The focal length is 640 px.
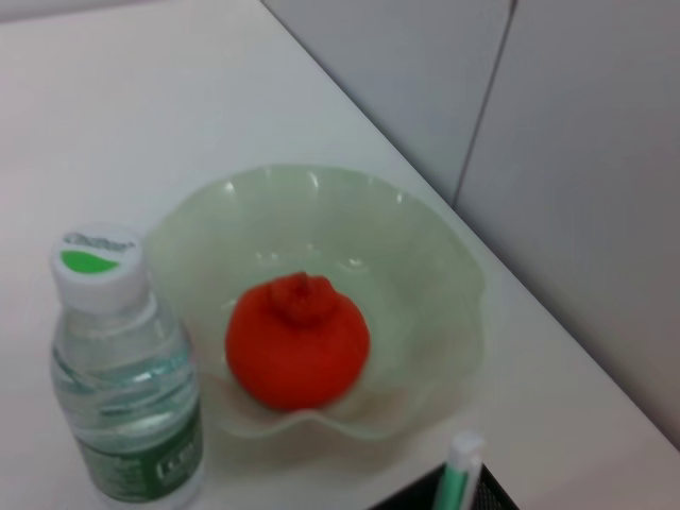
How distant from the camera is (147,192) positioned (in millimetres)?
514

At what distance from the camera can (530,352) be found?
449 mm

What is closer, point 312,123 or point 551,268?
point 551,268

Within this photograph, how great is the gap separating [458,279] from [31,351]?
0.904ft

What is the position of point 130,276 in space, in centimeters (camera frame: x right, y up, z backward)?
(-7.7, -0.7, -23.0)

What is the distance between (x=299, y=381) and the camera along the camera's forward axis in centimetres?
36.6

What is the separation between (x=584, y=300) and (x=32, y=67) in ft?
1.736

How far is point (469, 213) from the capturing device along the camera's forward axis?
538mm

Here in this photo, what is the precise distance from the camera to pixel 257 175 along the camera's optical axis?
0.455m

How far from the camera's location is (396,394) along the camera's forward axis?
0.392 m

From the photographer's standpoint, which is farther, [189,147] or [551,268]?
[189,147]

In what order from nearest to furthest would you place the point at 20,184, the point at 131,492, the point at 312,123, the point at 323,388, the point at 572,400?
1. the point at 131,492
2. the point at 323,388
3. the point at 572,400
4. the point at 20,184
5. the point at 312,123

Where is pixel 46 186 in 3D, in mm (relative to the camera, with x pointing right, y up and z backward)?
(-234, 54, -505)

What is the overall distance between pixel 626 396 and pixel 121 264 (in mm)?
347

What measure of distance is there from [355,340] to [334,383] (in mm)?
28

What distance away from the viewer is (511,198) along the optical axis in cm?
48.7

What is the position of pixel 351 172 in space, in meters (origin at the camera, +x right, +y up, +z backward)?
(0.003, 0.061, -0.469)

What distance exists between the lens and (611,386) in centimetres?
43.6

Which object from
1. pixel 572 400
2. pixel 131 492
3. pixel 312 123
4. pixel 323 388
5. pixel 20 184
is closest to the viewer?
pixel 131 492

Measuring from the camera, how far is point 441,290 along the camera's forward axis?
43.5 cm

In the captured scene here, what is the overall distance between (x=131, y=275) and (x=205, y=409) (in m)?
0.145

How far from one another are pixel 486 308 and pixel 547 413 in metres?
0.088

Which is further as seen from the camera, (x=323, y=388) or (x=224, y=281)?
(x=224, y=281)
